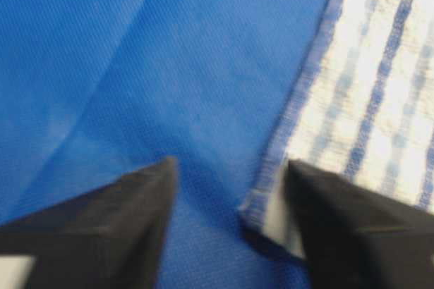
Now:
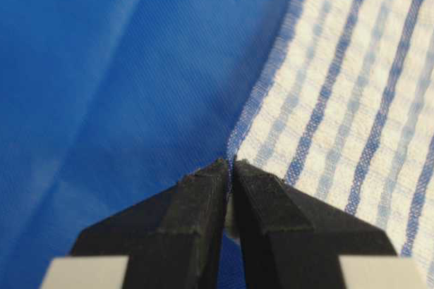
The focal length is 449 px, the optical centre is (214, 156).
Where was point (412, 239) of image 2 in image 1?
out of view
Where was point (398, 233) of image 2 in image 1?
out of view
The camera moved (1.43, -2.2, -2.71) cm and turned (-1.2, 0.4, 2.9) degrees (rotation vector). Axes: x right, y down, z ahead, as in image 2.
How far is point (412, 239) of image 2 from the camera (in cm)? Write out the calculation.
In image 1: out of view, so can't triangulate
Depth ≈ 18.4 cm
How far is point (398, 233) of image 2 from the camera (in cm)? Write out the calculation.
In image 1: out of view, so can't triangulate
Depth ≈ 18.4 cm
